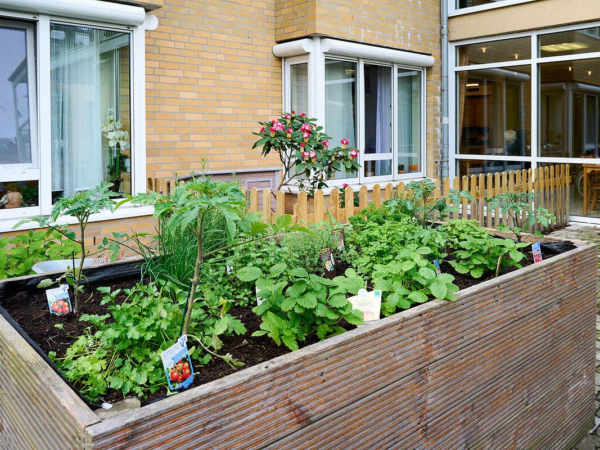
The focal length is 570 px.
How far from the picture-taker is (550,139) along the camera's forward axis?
8753 millimetres

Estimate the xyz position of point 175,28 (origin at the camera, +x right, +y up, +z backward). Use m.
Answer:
(-1.41, 2.23, -6.45)

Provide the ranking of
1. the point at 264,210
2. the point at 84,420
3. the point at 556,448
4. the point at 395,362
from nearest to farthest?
the point at 84,420
the point at 395,362
the point at 556,448
the point at 264,210

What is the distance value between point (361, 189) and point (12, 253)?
9.43 ft

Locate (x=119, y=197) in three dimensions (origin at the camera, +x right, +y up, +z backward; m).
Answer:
(-1.74, 0.27, -5.48)

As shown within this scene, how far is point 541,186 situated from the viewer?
788cm

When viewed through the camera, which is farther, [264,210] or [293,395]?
[264,210]

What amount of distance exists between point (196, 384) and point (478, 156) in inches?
342

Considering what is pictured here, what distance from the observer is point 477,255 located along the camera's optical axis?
9.23 ft

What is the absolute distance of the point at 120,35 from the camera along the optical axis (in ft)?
18.0

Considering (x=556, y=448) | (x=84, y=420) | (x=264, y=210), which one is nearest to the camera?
(x=84, y=420)

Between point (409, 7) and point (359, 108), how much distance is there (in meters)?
1.88

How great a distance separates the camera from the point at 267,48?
747 centimetres

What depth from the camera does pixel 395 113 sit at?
28.6ft

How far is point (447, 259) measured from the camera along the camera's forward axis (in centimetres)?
322

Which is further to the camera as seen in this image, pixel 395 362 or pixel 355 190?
pixel 355 190

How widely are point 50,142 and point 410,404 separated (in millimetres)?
4220

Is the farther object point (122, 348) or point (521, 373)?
point (521, 373)

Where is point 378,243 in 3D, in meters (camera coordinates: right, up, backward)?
(0.41, -0.10, -2.94)

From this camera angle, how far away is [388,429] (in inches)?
75.3

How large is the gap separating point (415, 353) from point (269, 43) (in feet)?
20.4

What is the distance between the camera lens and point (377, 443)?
6.17 ft

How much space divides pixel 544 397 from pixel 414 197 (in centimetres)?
152
